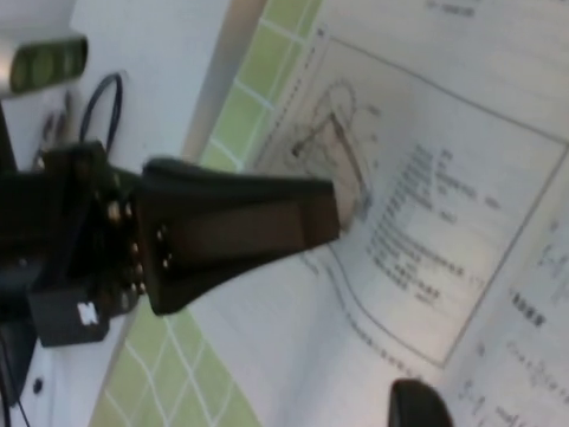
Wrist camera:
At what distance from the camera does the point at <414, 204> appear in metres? 0.249 m
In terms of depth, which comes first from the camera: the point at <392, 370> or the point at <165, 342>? the point at <392, 370>
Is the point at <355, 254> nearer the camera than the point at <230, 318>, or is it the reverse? the point at <355, 254>
